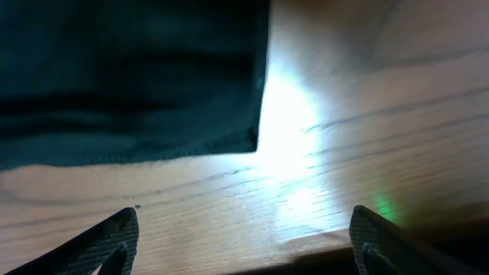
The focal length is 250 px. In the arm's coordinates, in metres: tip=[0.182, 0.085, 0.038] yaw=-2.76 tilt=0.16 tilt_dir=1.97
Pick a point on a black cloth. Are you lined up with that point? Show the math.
Black cloth: at (133, 73)
Spot straight below the gripper: (242, 151)
Offset right in the picture: about -0.050 m
Offset up in the picture: about 0.043 m
Picture right, in the arm's axes = (cos(yaw), sin(yaw)) = (cos(-2.76), sin(-2.76)) = (-0.928, -0.372)
Picture up, in the arm's axes = (-sin(yaw), cos(yaw)) = (0.372, -0.928)
Move = offset right * picture right + offset up * picture up = -0.050 * (-0.928, -0.372) + 0.043 * (0.372, -0.928) = (0.062, -0.021) m
Target = tip + move = (0.182, 0.085) + (0.062, -0.021) = (0.244, 0.064) m
Distance to move = sqrt(0.062^2 + (-0.021)^2) = 0.065 m
Lined up (within 0.02 m)? 0.065 >= 0.02, so no
